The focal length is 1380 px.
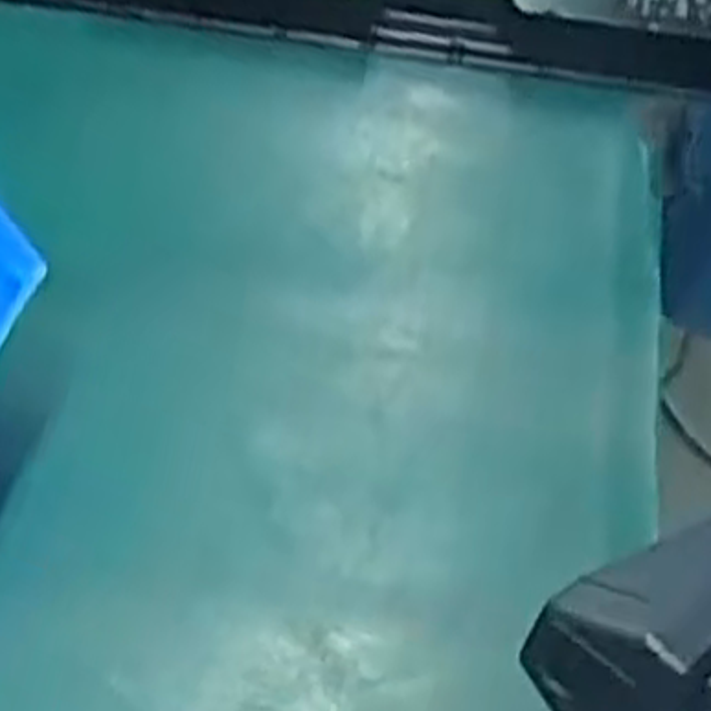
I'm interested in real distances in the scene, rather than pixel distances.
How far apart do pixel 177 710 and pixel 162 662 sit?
14 mm

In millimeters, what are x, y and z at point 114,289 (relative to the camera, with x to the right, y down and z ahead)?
(-68, -19, 391)

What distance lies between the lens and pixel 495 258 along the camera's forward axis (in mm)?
412

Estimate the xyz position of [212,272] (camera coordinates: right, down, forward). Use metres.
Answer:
(-0.041, -0.024, 0.398)

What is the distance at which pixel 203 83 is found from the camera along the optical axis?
0.448m

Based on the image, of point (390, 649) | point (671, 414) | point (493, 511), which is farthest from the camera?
point (671, 414)

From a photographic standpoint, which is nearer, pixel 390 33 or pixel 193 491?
pixel 193 491

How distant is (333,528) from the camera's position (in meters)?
0.344

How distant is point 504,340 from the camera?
1.289 ft

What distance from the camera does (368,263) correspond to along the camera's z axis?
0.405 meters

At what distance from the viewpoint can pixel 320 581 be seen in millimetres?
330

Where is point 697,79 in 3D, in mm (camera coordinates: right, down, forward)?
(117, -94, 471)

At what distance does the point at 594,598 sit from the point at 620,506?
0.318ft

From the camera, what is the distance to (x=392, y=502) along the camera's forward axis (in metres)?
0.348

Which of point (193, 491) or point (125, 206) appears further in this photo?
point (125, 206)

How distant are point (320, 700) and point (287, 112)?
0.214 m

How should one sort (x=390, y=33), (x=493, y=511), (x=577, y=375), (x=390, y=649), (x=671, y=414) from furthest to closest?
1. (x=671, y=414)
2. (x=390, y=33)
3. (x=577, y=375)
4. (x=493, y=511)
5. (x=390, y=649)

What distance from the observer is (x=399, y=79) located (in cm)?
46.6

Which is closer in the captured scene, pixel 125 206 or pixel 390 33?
pixel 125 206

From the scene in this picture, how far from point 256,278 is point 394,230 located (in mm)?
45

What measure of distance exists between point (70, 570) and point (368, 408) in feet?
0.294

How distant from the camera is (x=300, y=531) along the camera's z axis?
0.344 metres

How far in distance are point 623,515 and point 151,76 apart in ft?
0.689
